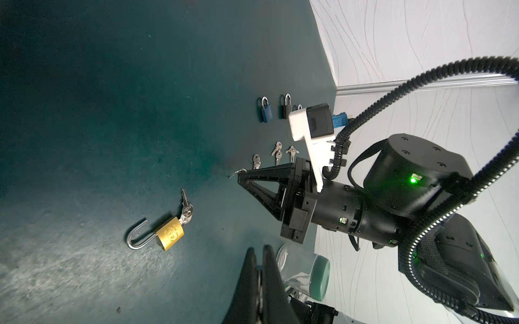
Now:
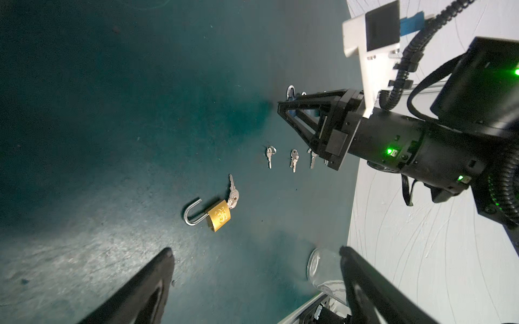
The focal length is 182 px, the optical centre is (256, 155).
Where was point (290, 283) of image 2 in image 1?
hidden
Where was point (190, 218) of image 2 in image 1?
[134, 241]
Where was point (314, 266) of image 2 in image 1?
[282, 262]
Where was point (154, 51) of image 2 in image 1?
[75, 68]
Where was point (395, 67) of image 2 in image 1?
moved
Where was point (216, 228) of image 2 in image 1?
[167, 247]
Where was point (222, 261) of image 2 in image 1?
[178, 276]
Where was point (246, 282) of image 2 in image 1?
[208, 291]
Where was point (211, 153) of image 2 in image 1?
[157, 171]
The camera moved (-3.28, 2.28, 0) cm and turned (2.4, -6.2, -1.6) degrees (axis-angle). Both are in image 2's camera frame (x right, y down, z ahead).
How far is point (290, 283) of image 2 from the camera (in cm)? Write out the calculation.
Same point in image 1: hidden, so can't triangulate
Depth by eye ≈ 36.9 cm
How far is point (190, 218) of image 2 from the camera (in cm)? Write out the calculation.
Same point in image 1: (134, 241)
Lens distortion: small, but non-square pixels can throw off triangulation
Depth by eye ≈ 18.6 cm
